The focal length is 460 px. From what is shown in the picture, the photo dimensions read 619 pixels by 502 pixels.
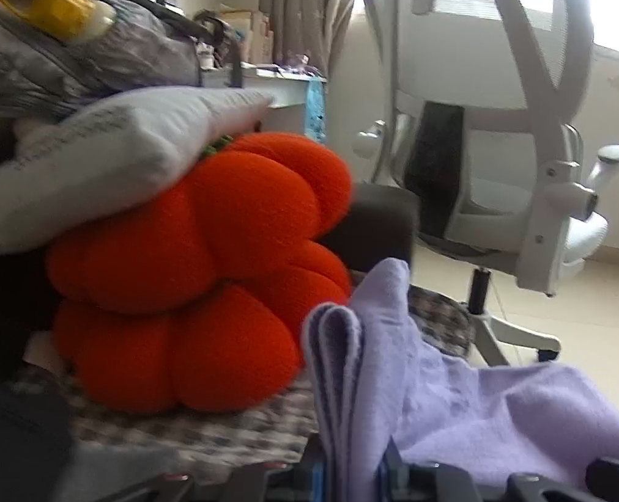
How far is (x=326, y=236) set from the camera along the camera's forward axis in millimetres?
700

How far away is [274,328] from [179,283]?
110 millimetres

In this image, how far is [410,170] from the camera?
2.908 feet

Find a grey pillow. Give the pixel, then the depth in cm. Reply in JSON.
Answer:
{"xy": [108, 162], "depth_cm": 34.6}

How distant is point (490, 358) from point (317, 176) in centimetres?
78.5

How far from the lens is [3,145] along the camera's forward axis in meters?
0.438

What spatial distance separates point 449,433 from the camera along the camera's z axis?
6.64 inches

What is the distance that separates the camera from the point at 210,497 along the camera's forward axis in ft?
0.272

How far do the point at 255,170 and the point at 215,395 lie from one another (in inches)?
8.66

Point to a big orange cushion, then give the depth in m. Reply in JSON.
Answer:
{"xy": [206, 272], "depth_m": 0.419}

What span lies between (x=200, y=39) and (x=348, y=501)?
62.4cm

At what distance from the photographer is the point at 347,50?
1.957m

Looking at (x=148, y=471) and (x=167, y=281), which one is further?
(x=167, y=281)

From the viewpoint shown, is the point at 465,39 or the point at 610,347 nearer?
the point at 465,39

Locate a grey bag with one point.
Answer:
[4,46]

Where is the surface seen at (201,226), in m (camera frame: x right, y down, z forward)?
(-0.097, -0.024, 0.407)

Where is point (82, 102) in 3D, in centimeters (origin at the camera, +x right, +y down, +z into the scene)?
(-24.9, -17.3, 44.3)

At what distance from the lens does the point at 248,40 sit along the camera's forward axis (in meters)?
1.777

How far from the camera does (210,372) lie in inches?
16.26

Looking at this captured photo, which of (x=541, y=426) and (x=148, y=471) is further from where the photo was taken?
(x=148, y=471)
